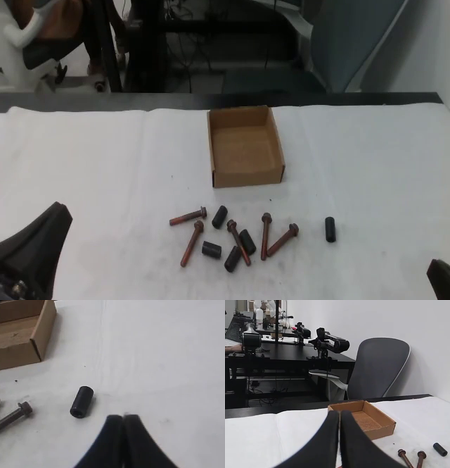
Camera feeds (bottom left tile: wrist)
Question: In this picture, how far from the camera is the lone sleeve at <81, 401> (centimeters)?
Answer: about 31.2 cm

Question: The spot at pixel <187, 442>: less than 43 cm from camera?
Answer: yes

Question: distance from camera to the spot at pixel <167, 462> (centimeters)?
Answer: about 8.3 cm

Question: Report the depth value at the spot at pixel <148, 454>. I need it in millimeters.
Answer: about 87 mm

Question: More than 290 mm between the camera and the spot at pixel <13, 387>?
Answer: yes

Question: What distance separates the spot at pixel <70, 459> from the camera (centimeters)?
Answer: about 27.9 cm

